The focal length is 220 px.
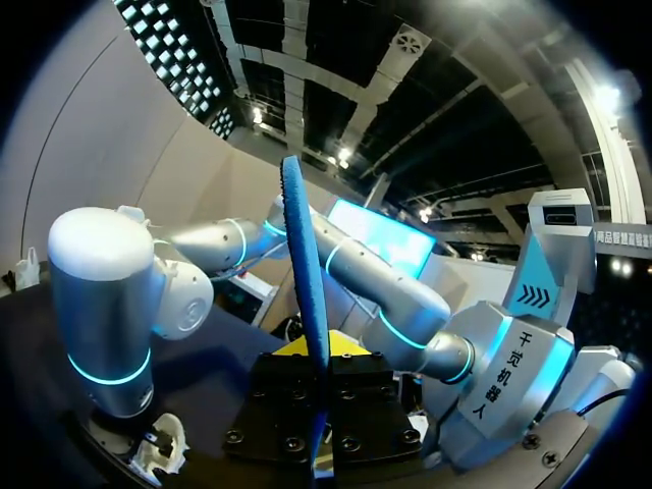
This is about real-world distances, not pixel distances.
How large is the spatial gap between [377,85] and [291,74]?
7.179ft

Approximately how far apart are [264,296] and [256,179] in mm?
1436

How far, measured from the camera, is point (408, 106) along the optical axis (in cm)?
390.9

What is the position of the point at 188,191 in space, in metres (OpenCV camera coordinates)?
(-1.667, -0.721, 2.213)

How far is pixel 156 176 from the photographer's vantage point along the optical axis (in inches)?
70.62

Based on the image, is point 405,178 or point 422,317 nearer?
point 422,317

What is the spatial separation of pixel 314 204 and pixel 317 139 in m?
5.49

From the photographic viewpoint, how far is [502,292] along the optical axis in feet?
5.90

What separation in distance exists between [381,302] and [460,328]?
0.31 m

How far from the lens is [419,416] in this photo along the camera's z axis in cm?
122.6

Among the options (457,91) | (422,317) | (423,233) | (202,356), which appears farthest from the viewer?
(457,91)

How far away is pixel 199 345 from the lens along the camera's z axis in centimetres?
62.6

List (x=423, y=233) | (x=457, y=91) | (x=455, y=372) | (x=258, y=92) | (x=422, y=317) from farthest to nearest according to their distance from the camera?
(x=258, y=92)
(x=457, y=91)
(x=423, y=233)
(x=455, y=372)
(x=422, y=317)

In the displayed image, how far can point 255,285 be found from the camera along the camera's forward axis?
1855mm

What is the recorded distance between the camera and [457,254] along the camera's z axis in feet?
25.43

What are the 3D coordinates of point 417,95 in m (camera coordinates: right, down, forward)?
(2.019, -3.350, 3.472)

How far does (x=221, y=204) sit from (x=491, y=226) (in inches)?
317.99

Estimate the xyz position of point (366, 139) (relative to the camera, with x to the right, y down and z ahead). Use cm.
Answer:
(124.6, -327.2, 571.6)

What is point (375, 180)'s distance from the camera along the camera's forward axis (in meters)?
7.52

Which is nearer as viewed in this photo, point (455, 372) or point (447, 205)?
point (455, 372)

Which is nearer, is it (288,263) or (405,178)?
(288,263)

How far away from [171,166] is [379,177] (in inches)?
260.32

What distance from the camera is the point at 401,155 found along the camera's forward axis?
5.65 meters
